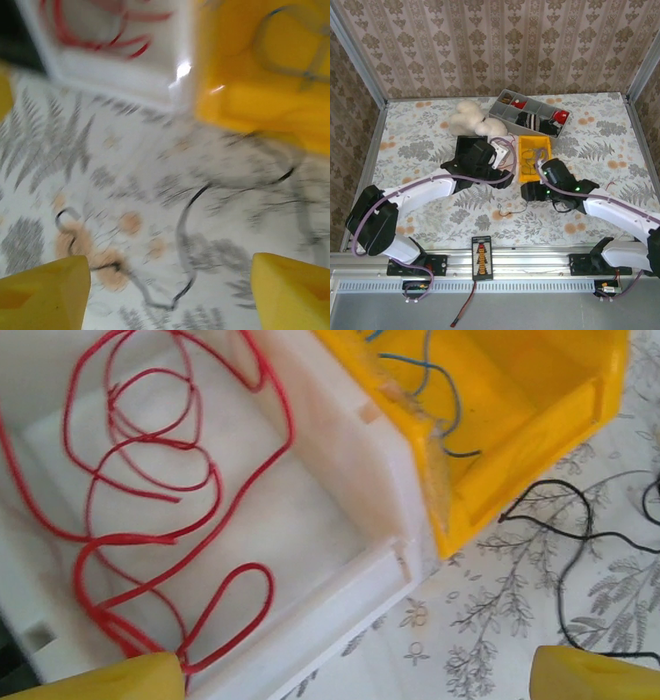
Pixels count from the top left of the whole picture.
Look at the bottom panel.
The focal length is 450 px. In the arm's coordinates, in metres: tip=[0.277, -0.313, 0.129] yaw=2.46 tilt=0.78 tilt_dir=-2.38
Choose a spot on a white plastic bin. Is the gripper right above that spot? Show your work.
White plastic bin: at (318, 519)
Spot straight below the gripper: (328, 666)
Offset right in the image ≈ -0.002 m
Offset up in the image ≈ 0.065 m
Image right, in the arm's axes = (cos(yaw), sin(yaw)) = (cos(2.46), sin(2.46)) = (-0.777, 0.630)
Image up, in the arm's axes = (-sin(yaw), cos(yaw)) = (-0.630, -0.777)
Move = offset right × image right + offset up × image up = -0.002 × (-0.777, 0.630) + 0.065 × (-0.630, -0.777) = (-0.039, -0.052) m
New position = tip + move = (0.277, -0.313) + (-0.039, -0.052) = (0.238, -0.365) m
Distance to move = √((-0.039)² + (-0.052)²) = 0.065 m
Lined up (within 0.02 m)? 0.065 ≥ 0.02, so no
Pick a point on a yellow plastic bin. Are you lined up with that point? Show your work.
Yellow plastic bin: at (528, 402)
Spot straight below the gripper: (328, 666)
Offset right in the image ≈ 0.109 m
Offset up in the image ≈ 0.131 m
Image right, in the arm's axes = (cos(yaw), sin(yaw)) = (cos(2.46), sin(2.46)) = (-0.777, 0.630)
Image up, in the arm's axes = (-sin(yaw), cos(yaw)) = (-0.630, -0.777)
Move = offset right × image right + offset up × image up = 0.109 × (-0.777, 0.630) + 0.131 × (-0.630, -0.777) = (-0.167, -0.033) m
New position = tip + move = (0.277, -0.313) + (-0.167, -0.033) = (0.110, -0.346) m
Distance to move = √((-0.167)² + (-0.033)²) = 0.170 m
Lined up (within 0.02 m)? 0.170 ≥ 0.02, so no
